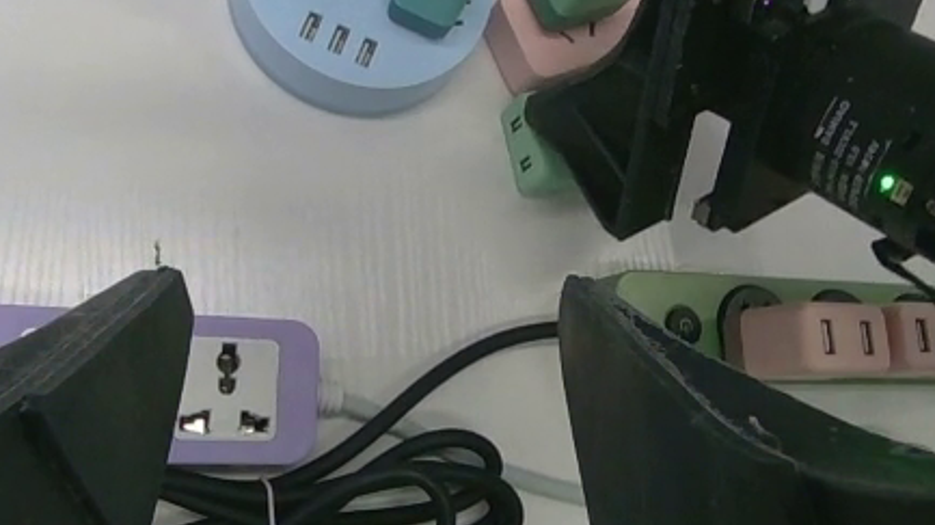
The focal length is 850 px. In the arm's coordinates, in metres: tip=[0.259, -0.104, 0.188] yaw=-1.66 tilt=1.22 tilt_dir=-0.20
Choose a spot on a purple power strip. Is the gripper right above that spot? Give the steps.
Purple power strip: pixel (238, 392)
Where the gripper would land: (256, 369)
Error right in the picture ≈ -0.006 m
Error up in the picture ≈ -0.008 m
Picture right, in the arm's axes = (cos(yaw), sin(yaw)) = (cos(-1.66), sin(-1.66)) = (-0.089, -0.996)
Picture up, in the arm's axes = (-sin(yaw), cos(yaw)) = (0.996, -0.089)
Move = error right × picture right + error up × picture up = -0.006 × (-0.089, -0.996) + (-0.008) × (0.996, -0.089) = (-0.007, 0.007) m
Goal = tip + move = (0.259, -0.104) + (-0.007, 0.007) = (0.252, -0.097) m
Length of the move = √((-0.007)² + 0.007²) = 0.010 m
Lined up (within 0.02 m)? 0.010 < 0.02, so yes
